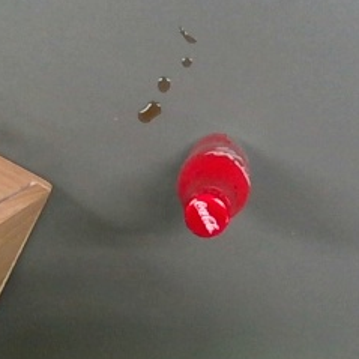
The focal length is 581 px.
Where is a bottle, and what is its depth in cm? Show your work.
Pixel: (215, 184)
Endpoints: (177, 185), (250, 185)
Span in the image = 250 - 177 = 73 px
Real span ≈ 5.1 cm
Depth = focal length × real span / span in the image = 581 × 5.1 / 73 = 40.6 cm
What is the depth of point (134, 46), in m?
0.500
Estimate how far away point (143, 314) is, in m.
0.554
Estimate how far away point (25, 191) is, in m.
0.475
